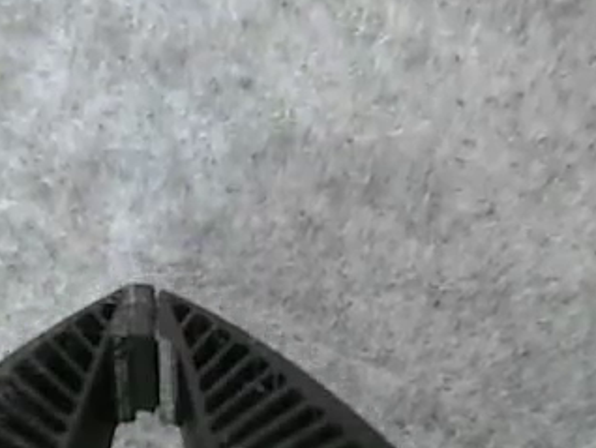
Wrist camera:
larger camera distance point (334, 34) or point (79, 357): Point (334, 34).
point (443, 392) depth: 0.148 metres.
point-to-point distance point (334, 34)–point (396, 53): 0.010 metres.
depth at point (396, 53): 0.138 metres.
